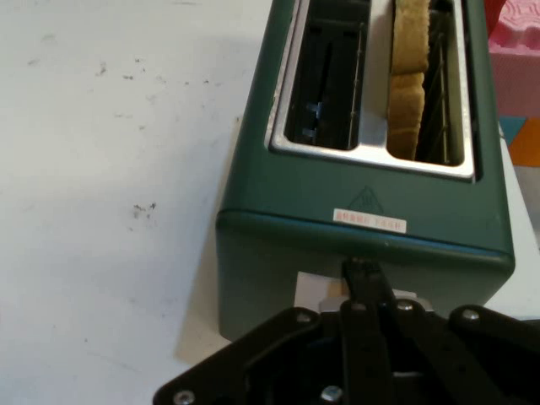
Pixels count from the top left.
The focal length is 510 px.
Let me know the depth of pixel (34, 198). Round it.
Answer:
16 inches.
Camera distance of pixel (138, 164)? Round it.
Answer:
17 inches.
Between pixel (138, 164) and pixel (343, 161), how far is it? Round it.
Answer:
10 inches.
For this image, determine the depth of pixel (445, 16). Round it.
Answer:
12 inches.
